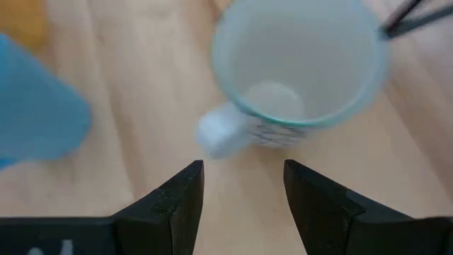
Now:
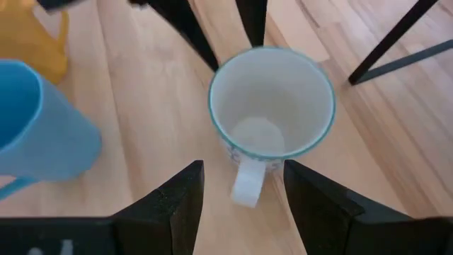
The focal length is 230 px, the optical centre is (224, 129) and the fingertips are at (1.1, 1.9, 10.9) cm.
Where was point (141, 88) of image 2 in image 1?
[133, 52]
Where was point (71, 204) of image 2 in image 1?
[61, 186]
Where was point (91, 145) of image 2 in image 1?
[79, 119]
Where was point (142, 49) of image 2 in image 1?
[133, 7]
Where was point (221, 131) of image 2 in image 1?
[227, 91]
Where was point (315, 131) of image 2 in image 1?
[347, 97]
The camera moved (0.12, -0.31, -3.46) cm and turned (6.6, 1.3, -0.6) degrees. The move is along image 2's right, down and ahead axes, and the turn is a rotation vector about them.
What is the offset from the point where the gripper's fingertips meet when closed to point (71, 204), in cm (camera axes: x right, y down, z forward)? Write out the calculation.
In image 1: (61, 186)
Lens distortion: small
Corrected for the turn = (61, 186) rotated by (-6.6, -1.3, 0.6) degrees = (46, 214)
Parallax in x = 46 - 71 = -25 px
Pixels from centre = 46 - 224 = -178 px
Depth = (focal length * move right - pixels from centre * move ahead) / parallax = (230 * 0.12 - (-178) * (-3.46)) / (-25) = (27.6 - 615.88) / (-25) = -588.28 / (-25) = 23.5 cm
Right of the camera: about -15.9 cm
Down from the camera: about 7.7 cm
From the fingertips = (right, down, depth) - fingertips = (-15.9, 7.7, 23.5) - (1.1, 1.9, 10.9) = (-17.0, 5.8, 12.6) cm
Between the fingers? no
